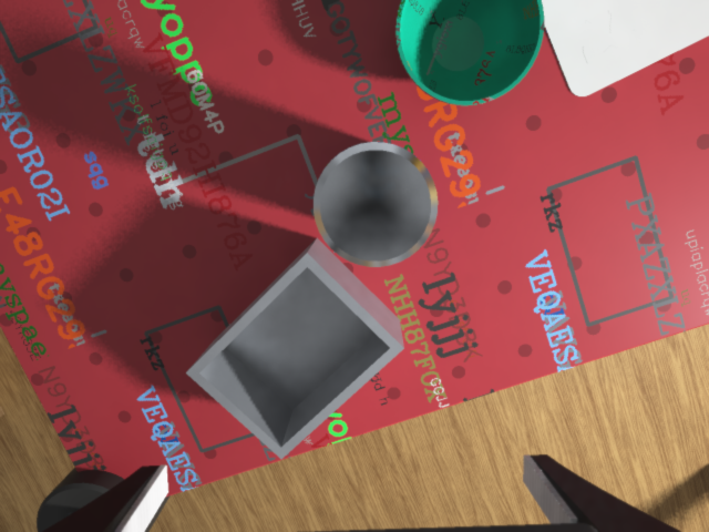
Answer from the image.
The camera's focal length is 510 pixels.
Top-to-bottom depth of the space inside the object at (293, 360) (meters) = 0.06
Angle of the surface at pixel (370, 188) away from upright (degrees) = 90
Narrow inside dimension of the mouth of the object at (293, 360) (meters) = 0.08
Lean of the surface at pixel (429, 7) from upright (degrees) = 41
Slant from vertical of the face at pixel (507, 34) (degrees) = 40
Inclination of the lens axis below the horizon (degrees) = 78
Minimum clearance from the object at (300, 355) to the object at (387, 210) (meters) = 0.02
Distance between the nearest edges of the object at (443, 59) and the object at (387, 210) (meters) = 0.04
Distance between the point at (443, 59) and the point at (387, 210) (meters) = 0.16
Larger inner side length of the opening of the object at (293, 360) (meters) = 0.11
